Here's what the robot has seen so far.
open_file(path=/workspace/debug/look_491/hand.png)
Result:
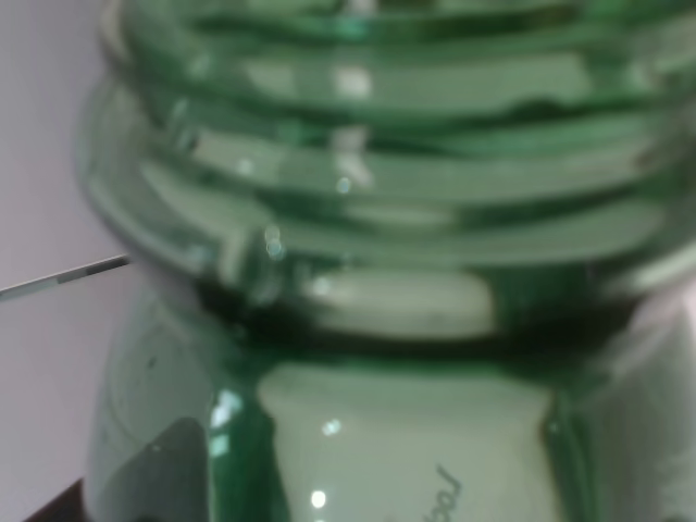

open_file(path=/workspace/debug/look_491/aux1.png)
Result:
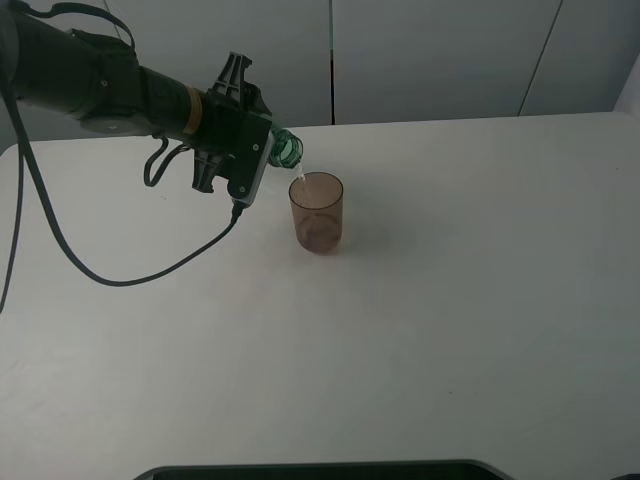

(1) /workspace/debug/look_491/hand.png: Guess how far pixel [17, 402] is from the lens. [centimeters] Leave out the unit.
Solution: 35.9
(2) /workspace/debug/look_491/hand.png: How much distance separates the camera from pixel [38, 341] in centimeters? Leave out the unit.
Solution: 36.4
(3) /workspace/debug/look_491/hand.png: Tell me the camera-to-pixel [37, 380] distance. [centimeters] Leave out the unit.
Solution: 36.3
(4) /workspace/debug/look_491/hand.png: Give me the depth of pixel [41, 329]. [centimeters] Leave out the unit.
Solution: 36.6
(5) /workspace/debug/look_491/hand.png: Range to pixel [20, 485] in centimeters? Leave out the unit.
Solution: 35.2
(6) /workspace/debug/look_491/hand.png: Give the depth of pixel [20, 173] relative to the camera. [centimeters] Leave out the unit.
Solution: 35.4
